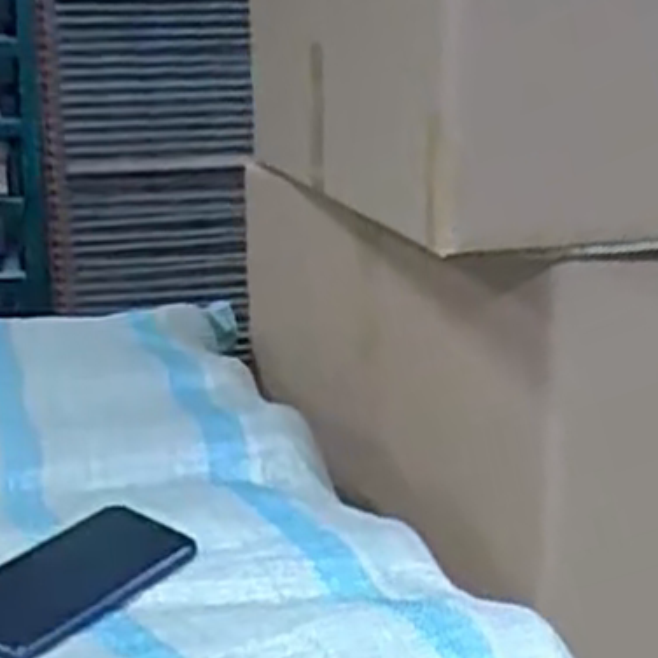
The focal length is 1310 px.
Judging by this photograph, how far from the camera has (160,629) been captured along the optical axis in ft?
2.424

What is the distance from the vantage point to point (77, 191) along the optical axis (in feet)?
7.708

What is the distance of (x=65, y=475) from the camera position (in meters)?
0.946

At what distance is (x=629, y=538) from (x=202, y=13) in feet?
4.950

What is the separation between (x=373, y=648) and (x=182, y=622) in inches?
4.79

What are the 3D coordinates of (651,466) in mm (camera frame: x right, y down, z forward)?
(262, 112, 1080)

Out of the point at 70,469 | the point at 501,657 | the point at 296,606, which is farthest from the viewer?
the point at 70,469

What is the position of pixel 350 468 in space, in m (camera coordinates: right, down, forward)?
(0.020, 0.127, 1.194)

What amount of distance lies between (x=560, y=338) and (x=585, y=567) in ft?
0.824

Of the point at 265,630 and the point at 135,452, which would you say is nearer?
the point at 265,630

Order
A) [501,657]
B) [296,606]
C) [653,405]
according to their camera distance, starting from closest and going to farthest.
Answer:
[501,657] → [296,606] → [653,405]

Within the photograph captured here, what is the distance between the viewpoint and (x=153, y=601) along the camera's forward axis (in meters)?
0.780

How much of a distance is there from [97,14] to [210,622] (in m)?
1.723

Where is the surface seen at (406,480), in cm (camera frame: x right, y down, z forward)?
(6.8, 13.4, 115.9)

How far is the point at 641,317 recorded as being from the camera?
3.216 ft

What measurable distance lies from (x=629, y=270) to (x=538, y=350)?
9.1 cm

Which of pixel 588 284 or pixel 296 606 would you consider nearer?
pixel 296 606

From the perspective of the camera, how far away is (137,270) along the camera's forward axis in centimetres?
244.1

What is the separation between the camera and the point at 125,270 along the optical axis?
242.9cm

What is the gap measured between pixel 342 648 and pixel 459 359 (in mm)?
387

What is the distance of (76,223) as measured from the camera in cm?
236.9

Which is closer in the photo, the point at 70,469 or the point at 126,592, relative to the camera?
the point at 126,592

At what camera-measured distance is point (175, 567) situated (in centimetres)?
80.3
